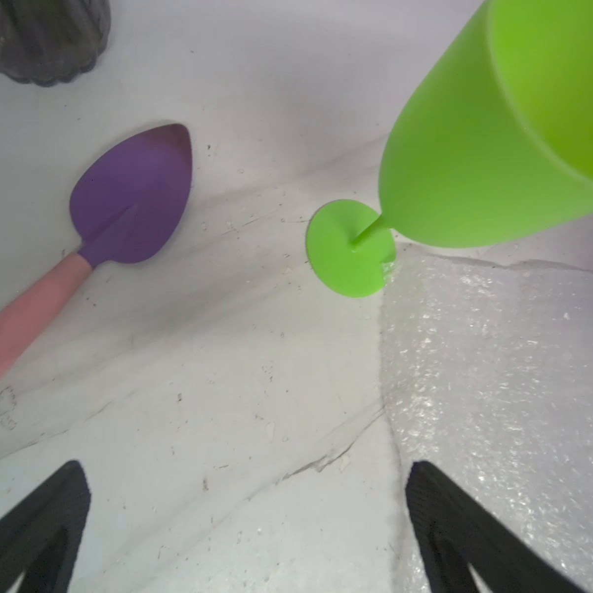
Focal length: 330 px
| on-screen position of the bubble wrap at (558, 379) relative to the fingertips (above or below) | above |
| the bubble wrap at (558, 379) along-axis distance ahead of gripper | 153 mm |
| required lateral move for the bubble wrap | right |
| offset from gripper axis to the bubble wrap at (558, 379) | right: 253 mm, then down: 97 mm |
